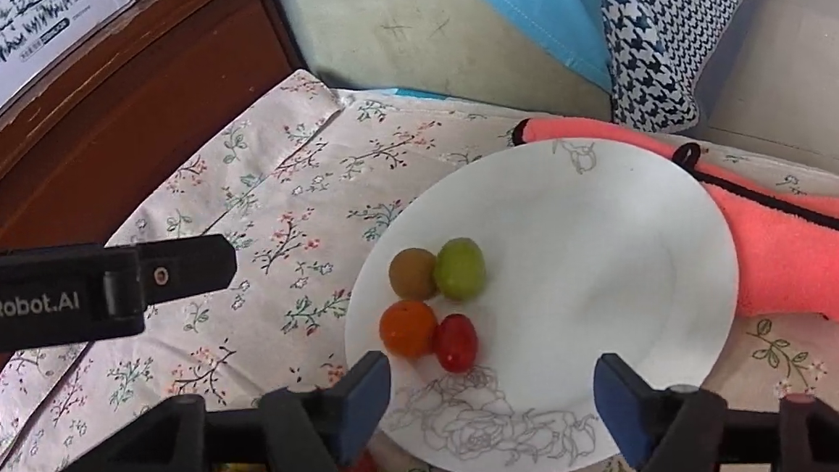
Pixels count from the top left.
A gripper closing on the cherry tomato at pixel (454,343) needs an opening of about 2.2 cm.
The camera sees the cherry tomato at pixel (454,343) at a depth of 25.5 cm.
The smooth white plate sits 28.8 cm from the camera.
